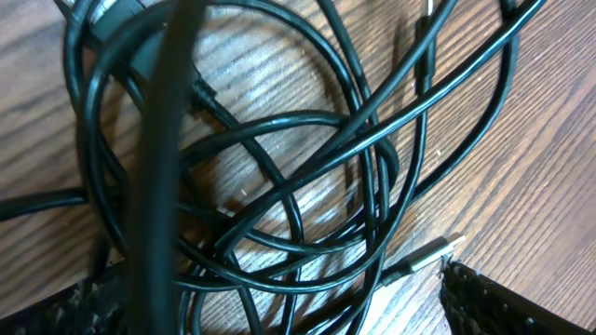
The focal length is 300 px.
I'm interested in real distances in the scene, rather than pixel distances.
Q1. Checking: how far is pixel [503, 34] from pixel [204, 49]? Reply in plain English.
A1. The distance separating pixel [503, 34] and pixel [204, 49] is roughly 10.2 centimeters.

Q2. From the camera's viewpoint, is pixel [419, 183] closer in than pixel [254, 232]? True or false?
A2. False

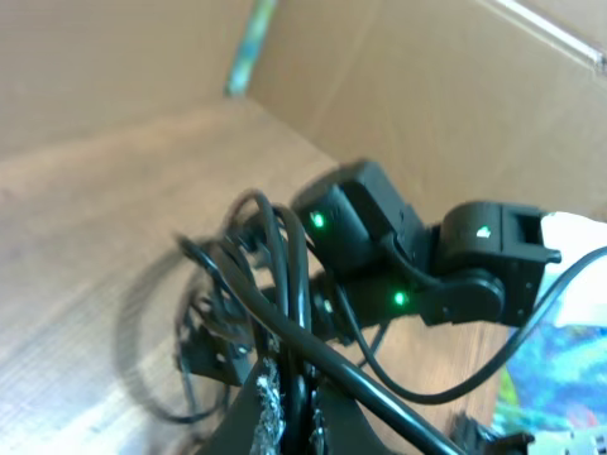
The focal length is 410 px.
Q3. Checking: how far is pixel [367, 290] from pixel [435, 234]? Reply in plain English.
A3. The distance separating pixel [367, 290] and pixel [435, 234] is roughly 7.0 centimeters.

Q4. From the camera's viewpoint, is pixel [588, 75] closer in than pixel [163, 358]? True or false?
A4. False

